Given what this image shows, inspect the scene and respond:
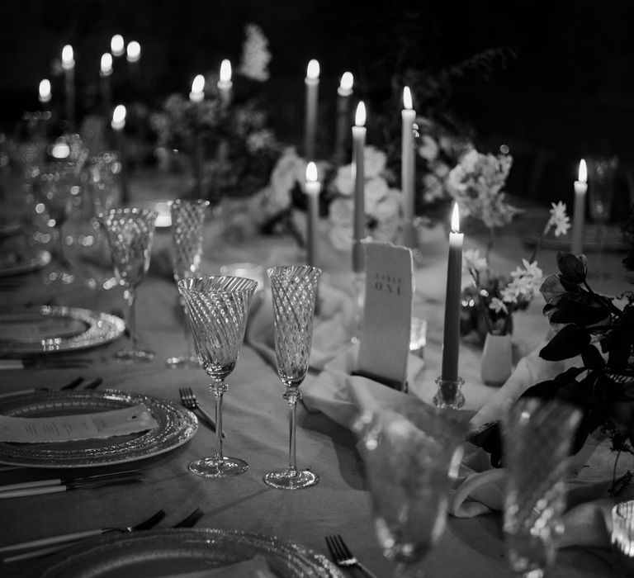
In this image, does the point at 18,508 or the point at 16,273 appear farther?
the point at 16,273

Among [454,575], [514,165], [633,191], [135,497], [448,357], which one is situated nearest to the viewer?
[454,575]

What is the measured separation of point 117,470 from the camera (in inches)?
54.2

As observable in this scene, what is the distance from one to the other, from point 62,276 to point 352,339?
109cm

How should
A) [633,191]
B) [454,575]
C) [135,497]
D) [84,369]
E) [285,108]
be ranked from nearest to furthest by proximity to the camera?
[454,575] → [135,497] → [84,369] → [633,191] → [285,108]

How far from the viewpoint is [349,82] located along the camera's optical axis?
2.29 m

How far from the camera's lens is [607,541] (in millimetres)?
1135

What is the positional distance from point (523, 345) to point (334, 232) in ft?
2.50

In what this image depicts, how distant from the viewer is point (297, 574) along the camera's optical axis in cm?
102

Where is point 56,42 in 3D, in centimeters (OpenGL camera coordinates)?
(-253, 239, -866)

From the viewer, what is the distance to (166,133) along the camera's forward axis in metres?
3.69

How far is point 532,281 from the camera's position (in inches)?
64.4

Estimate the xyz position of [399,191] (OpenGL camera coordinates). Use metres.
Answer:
(0.22, 0.26, -2.36)

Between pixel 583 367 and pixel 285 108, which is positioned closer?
pixel 583 367

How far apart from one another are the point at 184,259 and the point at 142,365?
0.81 feet

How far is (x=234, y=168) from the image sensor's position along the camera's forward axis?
3.07 m

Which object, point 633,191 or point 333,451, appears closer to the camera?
point 333,451

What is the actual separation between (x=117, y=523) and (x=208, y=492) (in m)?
0.15

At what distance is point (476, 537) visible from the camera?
119 centimetres

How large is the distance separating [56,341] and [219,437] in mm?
769

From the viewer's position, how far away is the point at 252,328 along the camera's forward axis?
218cm

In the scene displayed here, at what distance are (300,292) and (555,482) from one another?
23.0 inches

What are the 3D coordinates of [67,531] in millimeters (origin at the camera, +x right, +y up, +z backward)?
(-331, -321, -1182)
